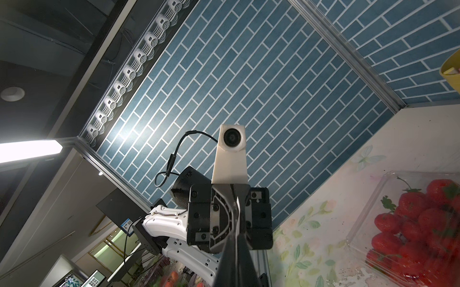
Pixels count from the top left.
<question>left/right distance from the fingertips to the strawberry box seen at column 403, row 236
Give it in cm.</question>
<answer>right by 31.0</answer>
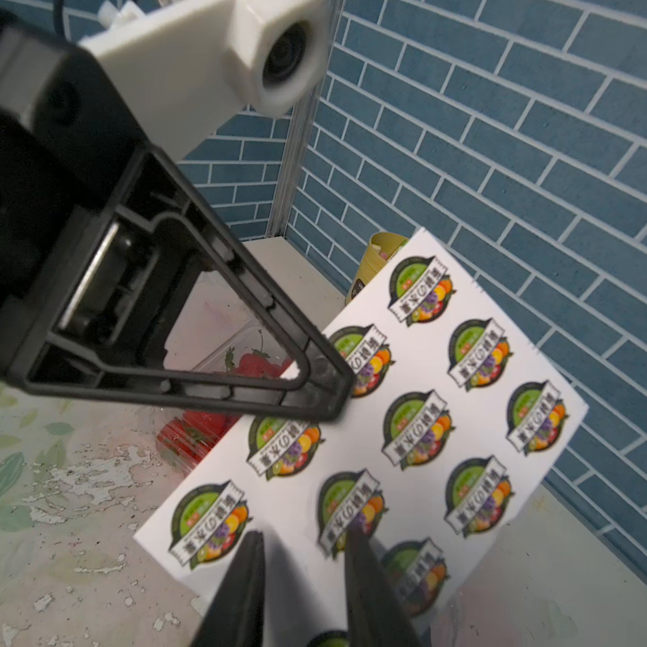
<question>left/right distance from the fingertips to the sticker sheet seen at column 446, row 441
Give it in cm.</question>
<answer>right by 4.4</answer>
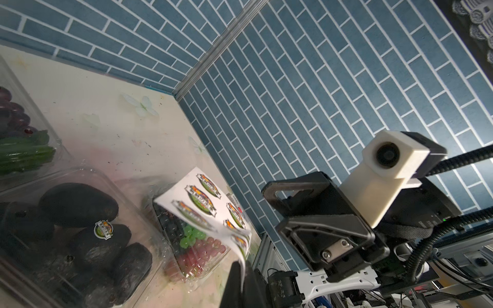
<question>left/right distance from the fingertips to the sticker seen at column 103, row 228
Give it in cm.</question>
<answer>left by 17.9</answer>
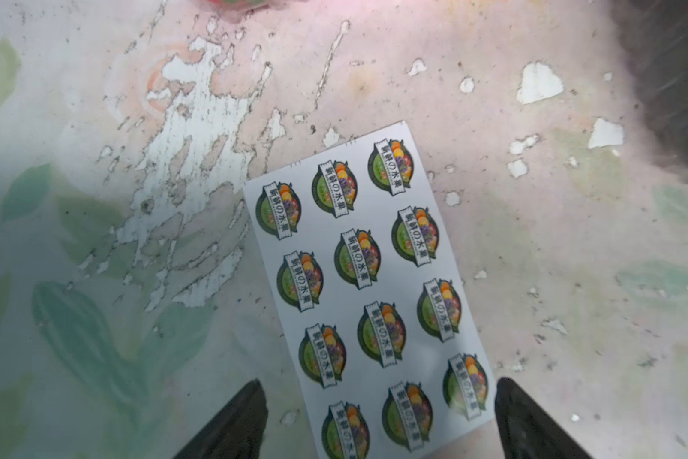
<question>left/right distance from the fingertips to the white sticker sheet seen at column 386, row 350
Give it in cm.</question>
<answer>right by 0.3</answer>
